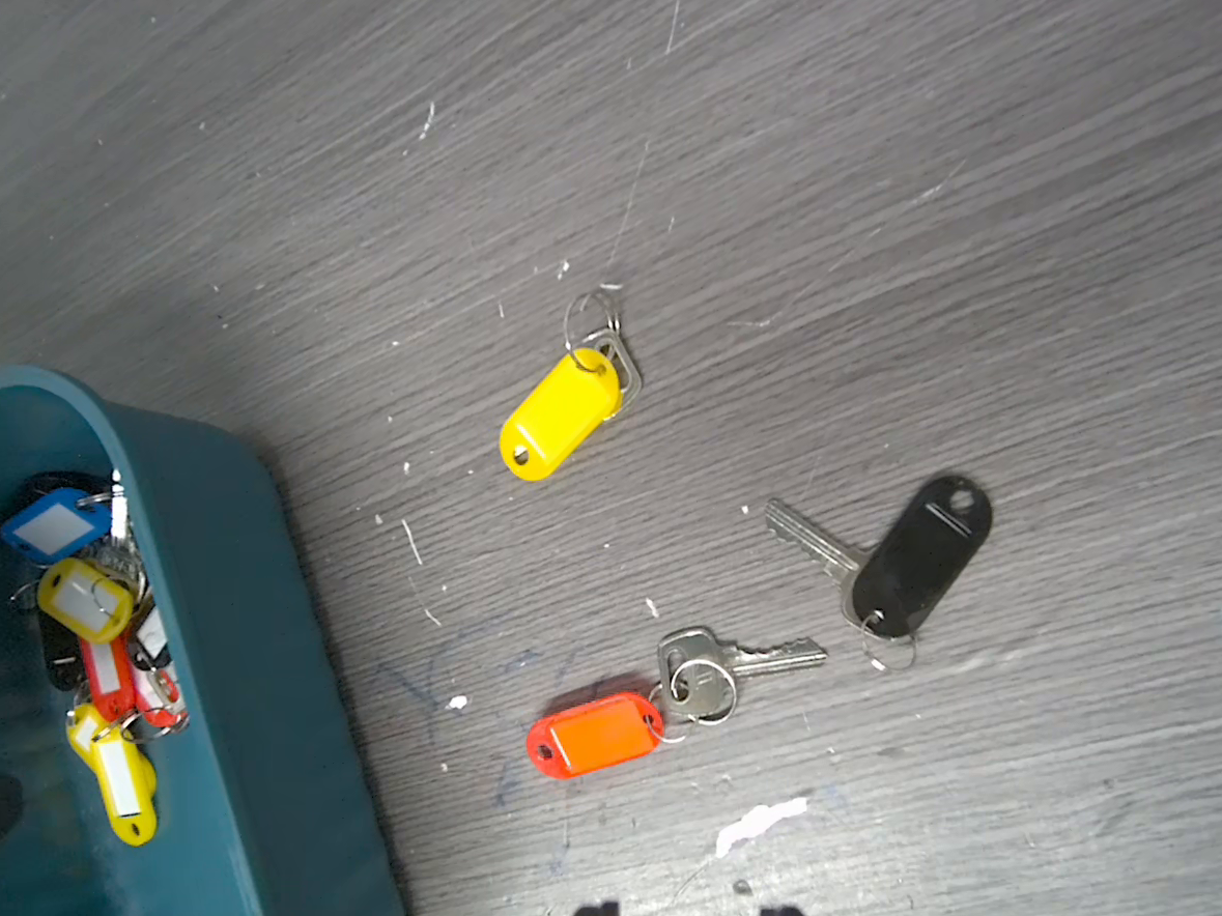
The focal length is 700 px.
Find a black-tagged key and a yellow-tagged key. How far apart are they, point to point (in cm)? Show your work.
Black-tagged key: at (913, 565), depth ≈ 20.3 cm
Yellow-tagged key: at (111, 754), depth ≈ 28.4 cm
Offset in the image plane ≈ 31.3 cm
Depth offset = 28.4 - 20.3 = 8.1 cm
Distance = √(offset in the image plane² + depth offset²) = √(31.3² + 8.1²) = 32.3 cm
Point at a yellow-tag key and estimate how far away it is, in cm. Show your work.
Pixel: (588, 388)
Edges: (530, 480), (619, 322)
Span in pixels = √((619 - 530)² + (480 - 322)²) = 181 px
Physical span ≈ 5.7 cm
Depth = focal length · physical span / span in pixels = 700 · 5.7 / 181 = 22.0 cm
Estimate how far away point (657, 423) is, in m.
0.227
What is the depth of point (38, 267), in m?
0.311
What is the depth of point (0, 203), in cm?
31.6
